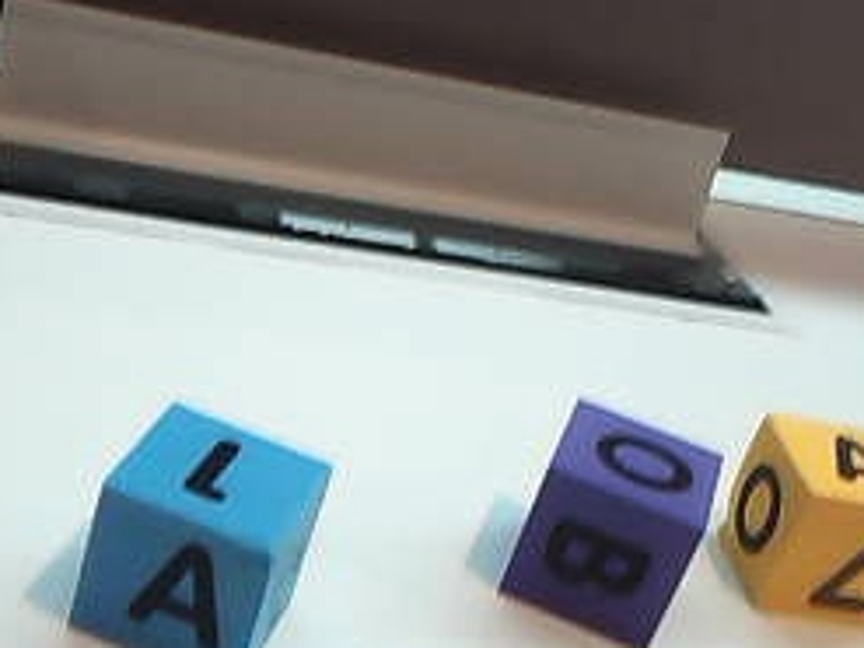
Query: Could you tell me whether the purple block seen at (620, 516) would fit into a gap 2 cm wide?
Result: Nope.
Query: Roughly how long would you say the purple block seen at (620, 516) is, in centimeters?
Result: Roughly 6.8 cm.
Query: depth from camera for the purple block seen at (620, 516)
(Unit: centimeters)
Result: Roughly 47.9 cm.
